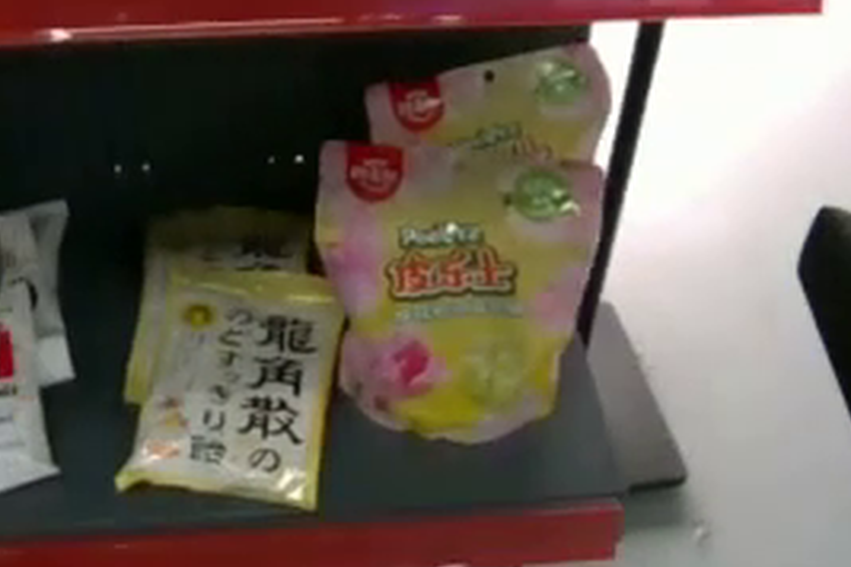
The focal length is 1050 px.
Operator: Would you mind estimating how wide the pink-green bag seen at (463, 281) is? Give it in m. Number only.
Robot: 0.156
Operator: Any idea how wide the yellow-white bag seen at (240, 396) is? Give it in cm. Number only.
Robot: 12.1
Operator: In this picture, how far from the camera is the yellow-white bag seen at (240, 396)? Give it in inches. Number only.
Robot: 28.8
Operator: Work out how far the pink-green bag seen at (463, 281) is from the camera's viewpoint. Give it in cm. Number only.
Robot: 66.3
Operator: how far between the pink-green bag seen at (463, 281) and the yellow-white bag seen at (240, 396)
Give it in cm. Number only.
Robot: 18.0
